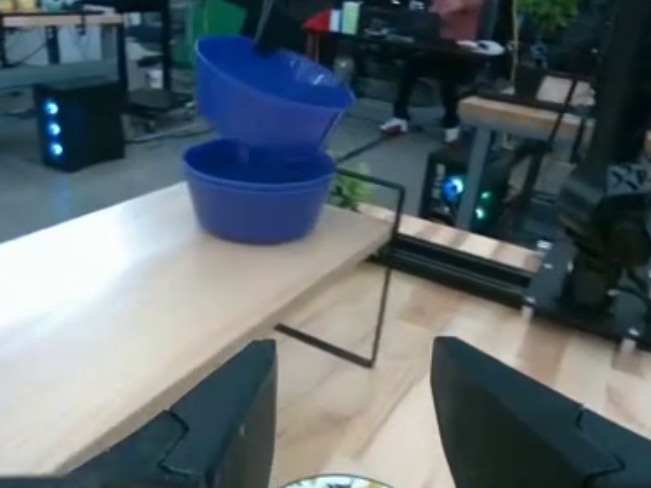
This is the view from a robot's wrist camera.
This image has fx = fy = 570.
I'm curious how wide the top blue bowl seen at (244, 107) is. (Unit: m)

Maybe 0.106 metres.

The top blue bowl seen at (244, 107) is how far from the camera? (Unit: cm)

39.1 centimetres.

